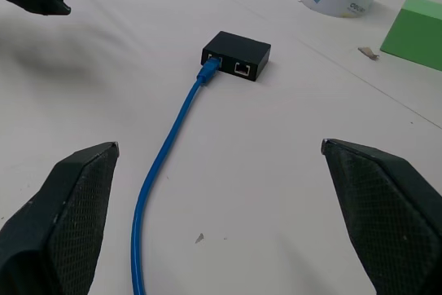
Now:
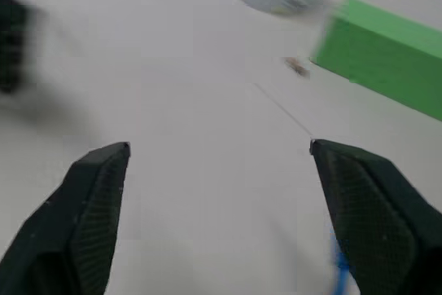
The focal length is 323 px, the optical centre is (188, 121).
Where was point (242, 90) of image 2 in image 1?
[329, 72]
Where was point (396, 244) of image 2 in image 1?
on the gripper
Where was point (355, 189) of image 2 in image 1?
on the gripper
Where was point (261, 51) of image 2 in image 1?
[335, 44]
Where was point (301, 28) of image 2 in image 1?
[364, 26]
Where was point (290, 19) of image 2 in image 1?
[353, 20]
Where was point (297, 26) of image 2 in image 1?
[360, 25]
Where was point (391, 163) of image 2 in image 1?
on the gripper
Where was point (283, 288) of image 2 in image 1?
hidden
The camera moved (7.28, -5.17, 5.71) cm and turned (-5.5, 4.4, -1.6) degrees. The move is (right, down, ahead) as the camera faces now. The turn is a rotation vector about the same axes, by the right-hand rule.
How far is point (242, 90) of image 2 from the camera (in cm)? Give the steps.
In image 1: (329, 72)
Lens distortion: small
With the camera's turn undone = (329, 72) rotated by (5.5, -4.4, 1.6) degrees = (304, 45)
Parallax in x = 304 - 242 = 62 px
Pixels from centre = 304 - 188 = 116 px
Depth = (focal length * move right - pixels from centre * move ahead) / parallax = (323 * 7.28 - 116 * 5.71) / 62 = (2351.44 - 662.36) / 62 = 1689.08 / 62 = 27.2 cm
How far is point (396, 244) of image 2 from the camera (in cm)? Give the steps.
In image 1: it moves with the camera, so can't triangulate
Depth by eye ~ 6.3 cm
